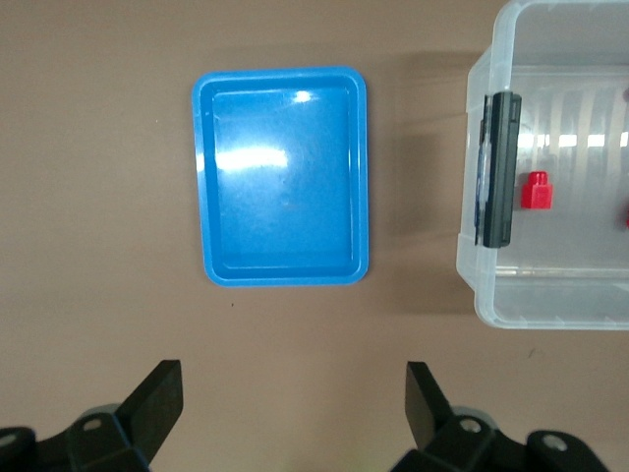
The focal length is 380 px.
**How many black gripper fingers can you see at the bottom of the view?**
Two black gripper fingers are visible.

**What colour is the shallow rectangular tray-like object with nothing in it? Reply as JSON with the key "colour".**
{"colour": "blue"}

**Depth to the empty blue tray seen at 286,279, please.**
Approx. 0.618 m

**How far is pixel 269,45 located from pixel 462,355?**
Approx. 0.602 m

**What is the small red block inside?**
The red block is inside the clear plastic container.

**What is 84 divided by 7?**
84 divided by 7 is 12.

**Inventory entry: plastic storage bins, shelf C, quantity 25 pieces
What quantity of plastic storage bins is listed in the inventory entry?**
The entry lists 25 pieces.

